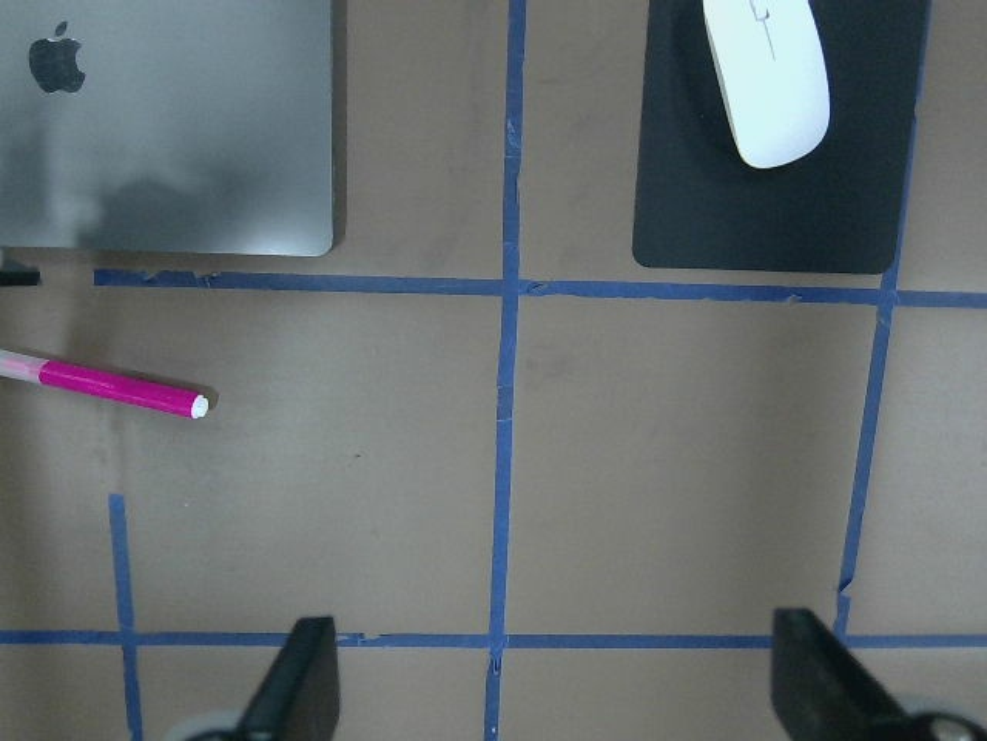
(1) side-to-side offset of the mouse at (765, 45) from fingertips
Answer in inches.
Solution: right 5 in
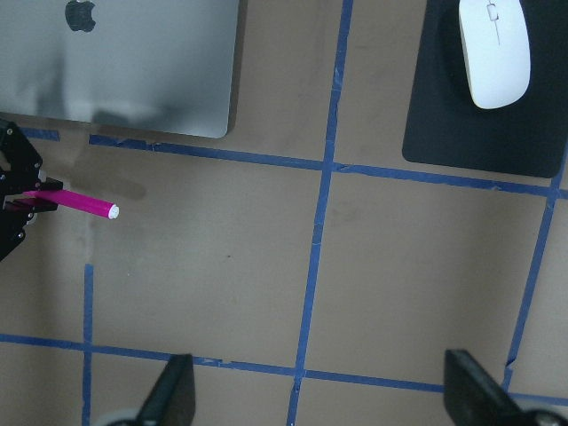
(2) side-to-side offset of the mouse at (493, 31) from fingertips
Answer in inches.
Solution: right 7 in
